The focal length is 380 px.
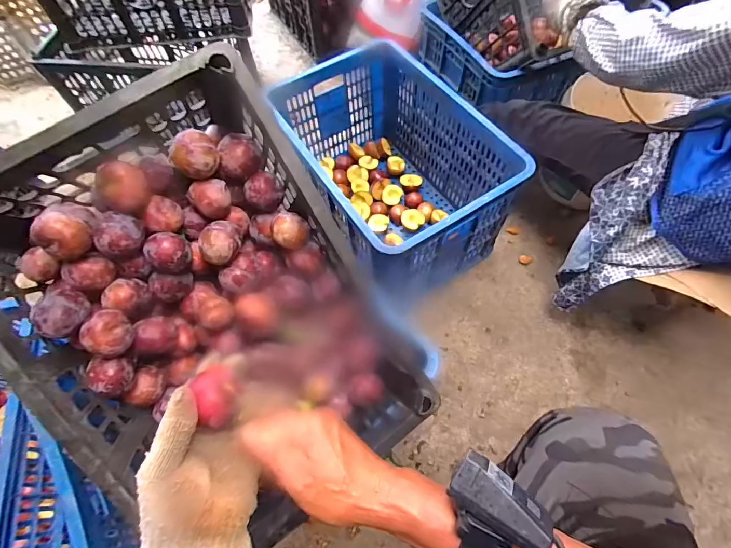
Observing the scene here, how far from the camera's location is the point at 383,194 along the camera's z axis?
1.05 meters

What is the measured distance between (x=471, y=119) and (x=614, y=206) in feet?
1.10

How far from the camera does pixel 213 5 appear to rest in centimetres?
104.8

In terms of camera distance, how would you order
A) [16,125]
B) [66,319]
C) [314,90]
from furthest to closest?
[16,125], [314,90], [66,319]

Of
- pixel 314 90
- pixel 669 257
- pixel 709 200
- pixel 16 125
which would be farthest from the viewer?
pixel 16 125

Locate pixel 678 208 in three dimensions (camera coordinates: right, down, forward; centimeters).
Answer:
(52.8, -11.0, 63.5)

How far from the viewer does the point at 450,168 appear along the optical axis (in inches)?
38.62

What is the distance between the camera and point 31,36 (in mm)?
1531

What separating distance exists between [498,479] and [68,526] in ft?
2.22

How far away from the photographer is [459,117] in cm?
84.8

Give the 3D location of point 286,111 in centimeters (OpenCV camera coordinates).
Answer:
(-19.6, -40.6, 93.9)

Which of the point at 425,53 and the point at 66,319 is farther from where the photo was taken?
the point at 425,53

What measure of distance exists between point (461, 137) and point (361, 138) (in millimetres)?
366

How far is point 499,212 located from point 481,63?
375mm

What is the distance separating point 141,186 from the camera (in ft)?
1.48

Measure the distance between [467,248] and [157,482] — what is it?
2.420 ft

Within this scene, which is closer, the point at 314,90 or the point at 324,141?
the point at 314,90

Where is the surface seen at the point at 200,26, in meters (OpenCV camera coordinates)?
(-0.467, -0.700, 1.063)

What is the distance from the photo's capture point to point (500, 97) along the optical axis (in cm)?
93.1

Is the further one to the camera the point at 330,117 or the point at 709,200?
the point at 330,117

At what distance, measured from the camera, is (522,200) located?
3.630ft

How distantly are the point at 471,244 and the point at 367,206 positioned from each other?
1.037 feet

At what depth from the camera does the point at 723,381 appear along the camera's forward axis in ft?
2.73
